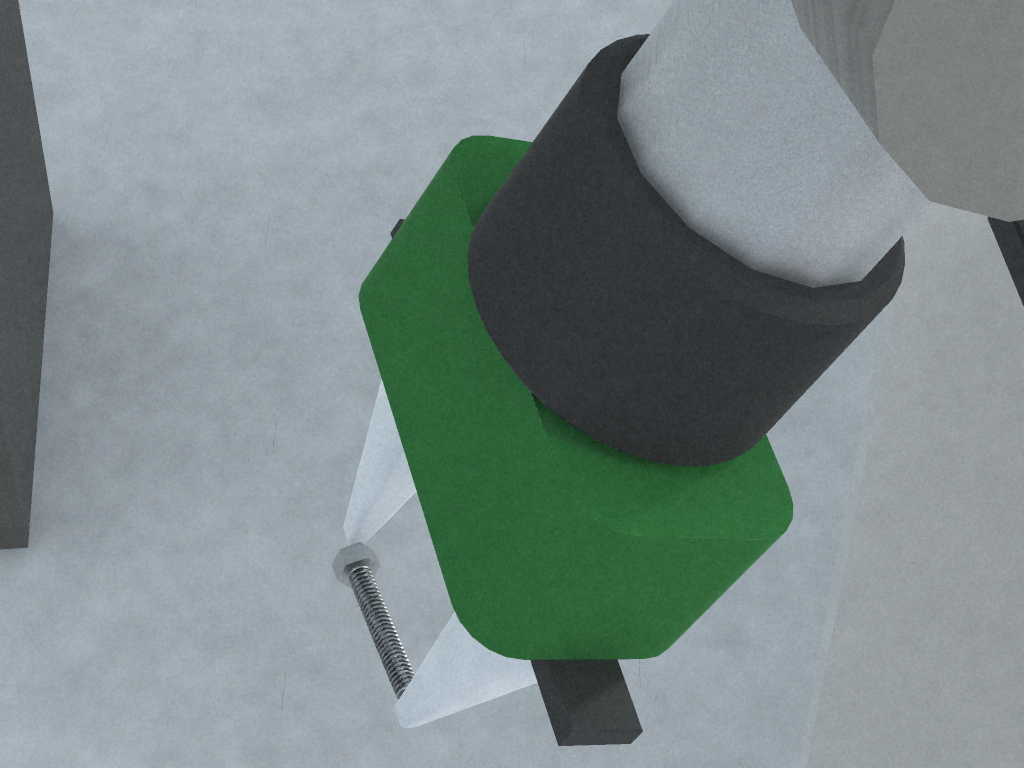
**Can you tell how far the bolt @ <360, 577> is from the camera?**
Close to 50.9cm.

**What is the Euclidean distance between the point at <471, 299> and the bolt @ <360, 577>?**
Around 10.8cm, point to point.

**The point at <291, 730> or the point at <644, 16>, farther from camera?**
Looks like the point at <644, 16>.

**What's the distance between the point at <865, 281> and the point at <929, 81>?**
Around 7.5cm.

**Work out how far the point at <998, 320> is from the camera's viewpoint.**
Roughly 139.5cm from the viewpoint.

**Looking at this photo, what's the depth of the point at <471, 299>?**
The camera is 42.6cm from the point at <471, 299>.

